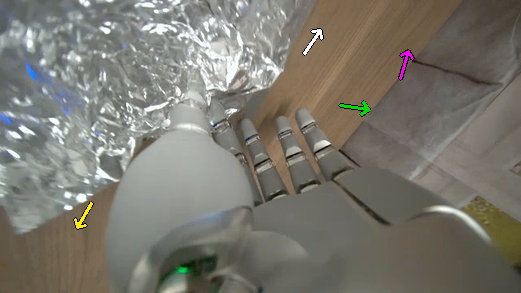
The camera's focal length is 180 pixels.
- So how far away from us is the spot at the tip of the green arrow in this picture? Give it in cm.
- That's 33.1 cm.
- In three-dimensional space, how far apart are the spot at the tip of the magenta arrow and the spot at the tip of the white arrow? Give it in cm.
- 21.0 cm
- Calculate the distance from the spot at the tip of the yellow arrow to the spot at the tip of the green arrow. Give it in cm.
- They're about 42.4 cm apart.
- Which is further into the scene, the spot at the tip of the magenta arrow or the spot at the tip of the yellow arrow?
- Farther: the spot at the tip of the magenta arrow
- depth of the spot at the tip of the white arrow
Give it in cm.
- About 16.9 cm from the camera.
